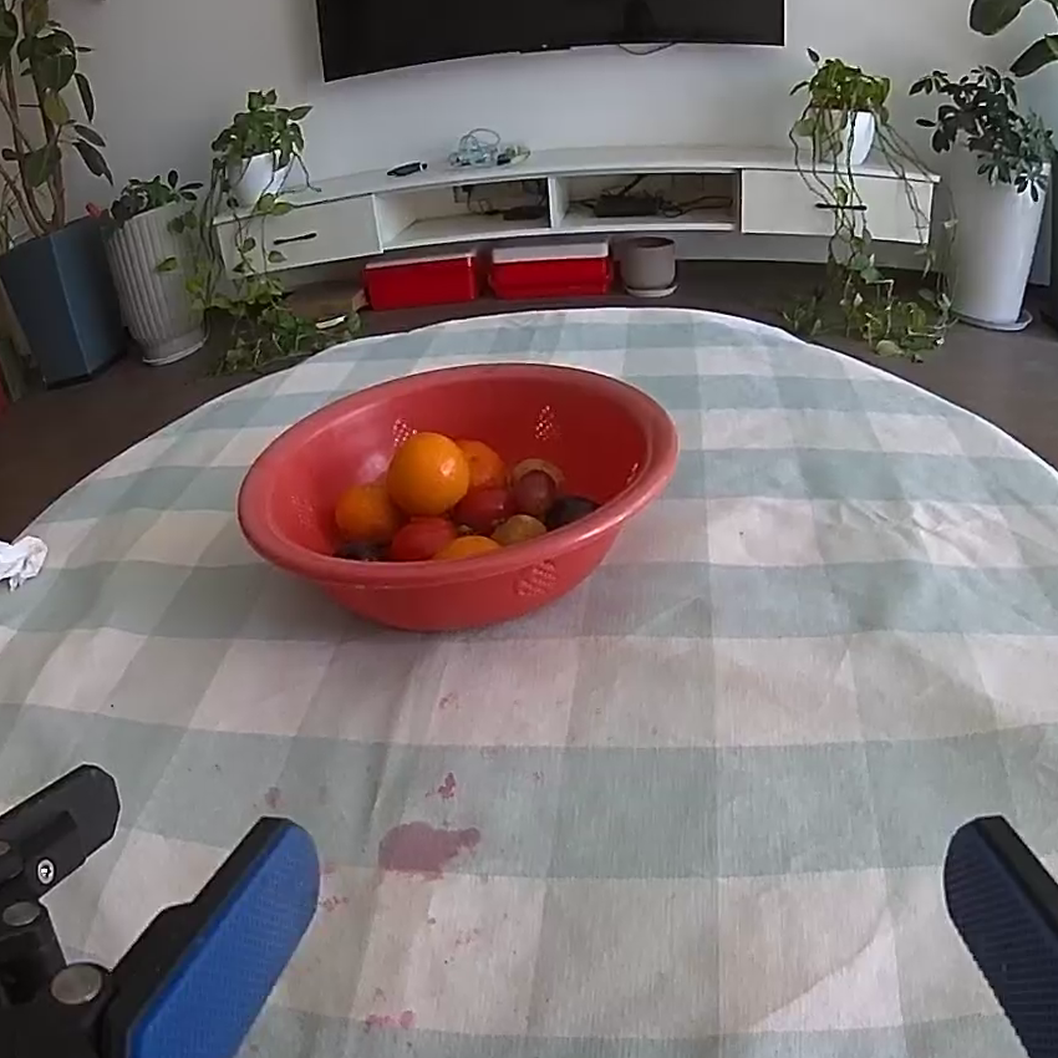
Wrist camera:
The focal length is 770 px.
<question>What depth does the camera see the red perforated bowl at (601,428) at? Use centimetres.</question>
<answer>37.4 centimetres.</answer>
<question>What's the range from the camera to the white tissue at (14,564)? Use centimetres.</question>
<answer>34.9 centimetres.</answer>
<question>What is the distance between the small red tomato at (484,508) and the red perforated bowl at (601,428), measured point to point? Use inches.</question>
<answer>3.0 inches.</answer>
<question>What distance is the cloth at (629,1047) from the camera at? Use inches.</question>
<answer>7.2 inches.</answer>
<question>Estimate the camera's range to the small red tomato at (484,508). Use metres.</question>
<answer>0.342 metres.</answer>
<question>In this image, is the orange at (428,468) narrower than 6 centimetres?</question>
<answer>Yes.</answer>
